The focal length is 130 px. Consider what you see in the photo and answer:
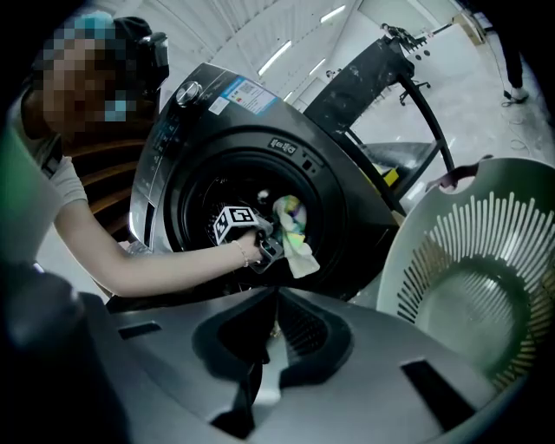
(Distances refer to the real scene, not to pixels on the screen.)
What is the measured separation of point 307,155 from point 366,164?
1.072ft

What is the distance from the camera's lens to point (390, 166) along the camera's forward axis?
1.828ft

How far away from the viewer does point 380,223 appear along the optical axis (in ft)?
1.09

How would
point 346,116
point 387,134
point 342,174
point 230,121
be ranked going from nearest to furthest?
1. point 230,121
2. point 342,174
3. point 346,116
4. point 387,134

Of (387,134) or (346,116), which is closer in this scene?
(346,116)

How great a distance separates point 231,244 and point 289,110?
30.7cm

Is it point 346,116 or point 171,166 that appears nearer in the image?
point 171,166

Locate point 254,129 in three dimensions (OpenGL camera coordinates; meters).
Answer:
(-0.053, 0.193, -0.232)

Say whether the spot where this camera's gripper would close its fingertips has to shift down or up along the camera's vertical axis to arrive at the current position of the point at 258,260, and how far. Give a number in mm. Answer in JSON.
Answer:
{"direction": "down", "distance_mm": 30}

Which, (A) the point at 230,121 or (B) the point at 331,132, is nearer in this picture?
(A) the point at 230,121

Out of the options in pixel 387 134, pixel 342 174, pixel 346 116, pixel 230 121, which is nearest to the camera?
pixel 230 121

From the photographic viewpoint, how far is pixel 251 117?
21.9cm

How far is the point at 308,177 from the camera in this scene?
283mm

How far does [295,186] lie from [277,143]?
0.10 metres

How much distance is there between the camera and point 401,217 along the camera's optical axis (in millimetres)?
438

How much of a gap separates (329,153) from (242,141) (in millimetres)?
192

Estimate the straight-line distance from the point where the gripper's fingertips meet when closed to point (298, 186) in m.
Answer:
0.23

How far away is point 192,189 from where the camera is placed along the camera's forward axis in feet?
0.91

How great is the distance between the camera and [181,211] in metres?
0.29

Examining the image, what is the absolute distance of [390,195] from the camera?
462mm

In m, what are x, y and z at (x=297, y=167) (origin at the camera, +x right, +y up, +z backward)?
(0.036, 0.123, -0.274)

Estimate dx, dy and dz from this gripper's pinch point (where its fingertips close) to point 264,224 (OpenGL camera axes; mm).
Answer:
(-30, 51, -199)

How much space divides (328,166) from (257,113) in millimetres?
187

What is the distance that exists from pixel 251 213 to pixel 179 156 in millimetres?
216

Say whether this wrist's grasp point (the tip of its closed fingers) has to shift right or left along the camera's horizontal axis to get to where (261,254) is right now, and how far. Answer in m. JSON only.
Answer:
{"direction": "left", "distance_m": 0.036}

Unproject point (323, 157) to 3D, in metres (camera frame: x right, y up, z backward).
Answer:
(0.095, 0.145, -0.262)

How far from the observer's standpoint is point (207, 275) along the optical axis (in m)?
0.22
